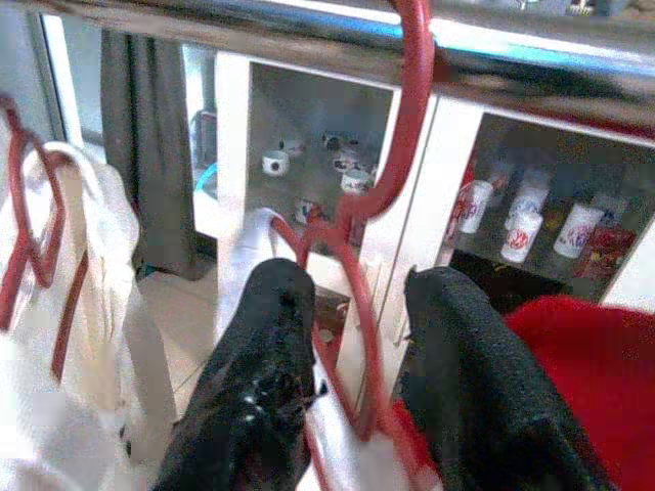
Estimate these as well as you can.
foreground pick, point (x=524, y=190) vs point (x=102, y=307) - Point (x=102, y=307)
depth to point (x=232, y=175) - 86.7 centimetres
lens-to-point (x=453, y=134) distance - 61.7 centimetres
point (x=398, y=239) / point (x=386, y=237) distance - 2.3 centimetres
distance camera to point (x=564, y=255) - 72.9 centimetres
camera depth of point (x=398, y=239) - 74.0 centimetres
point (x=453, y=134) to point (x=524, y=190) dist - 20.1 centimetres
